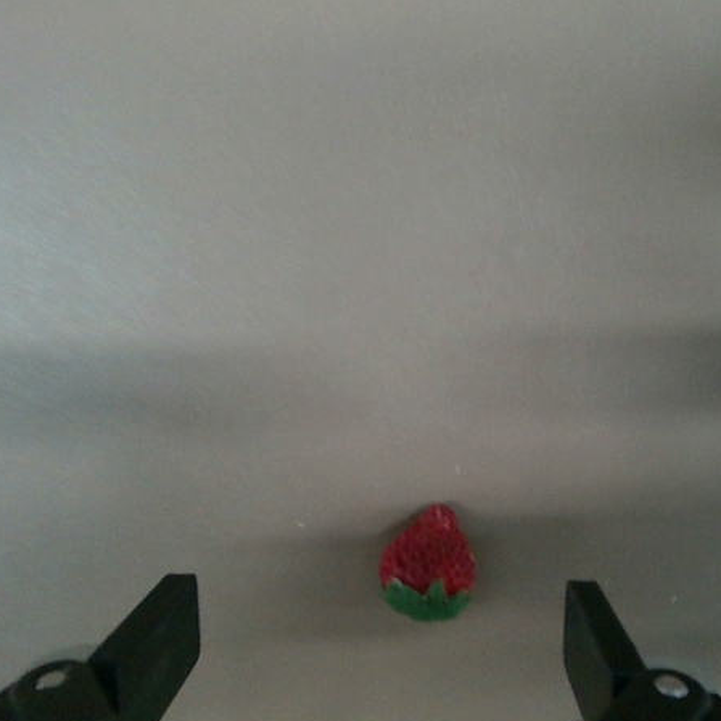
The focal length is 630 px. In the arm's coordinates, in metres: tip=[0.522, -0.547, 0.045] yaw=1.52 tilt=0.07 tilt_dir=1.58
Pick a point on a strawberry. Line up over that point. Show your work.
Strawberry: at (428, 573)
Going straight down, the gripper lands at: (382, 555)
Gap right in the image ≈ 0.014 m
Gap up in the image ≈ -0.004 m
Image right, in the arm's axes = (cos(yaw), sin(yaw)) = (cos(1.52), sin(1.52)) = (0.051, 0.999)
Image up, in the arm's axes = (-sin(yaw), cos(yaw)) = (-0.999, 0.051)
Move = gap right * image right + gap up * image up = 0.014 * (0.051, 0.999) + (-0.004) * (-0.999, 0.051) = (0.005, 0.014) m
Target = tip + move = (0.522, -0.547) + (0.005, 0.014) = (0.527, -0.533) m
Distance to move = sqrt(0.005^2 + 0.014^2) = 0.015 m
Lined up to begin with (within 0.02 m)? 0.015 < 0.02, so yes
